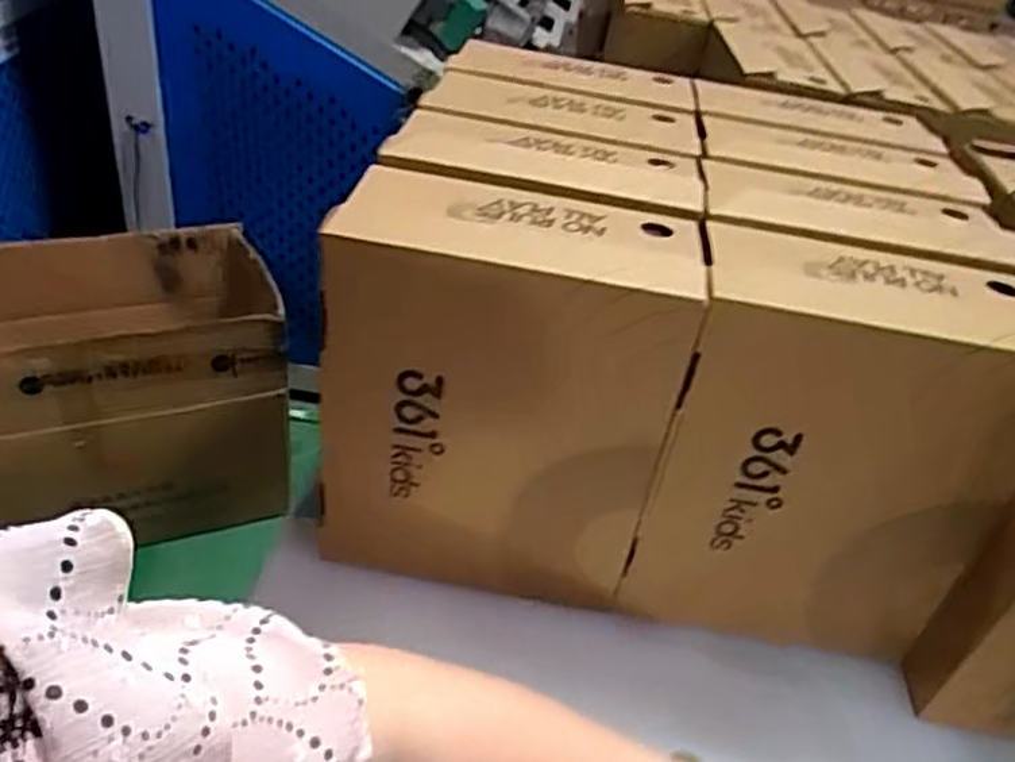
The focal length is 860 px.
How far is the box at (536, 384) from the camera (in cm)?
68.5
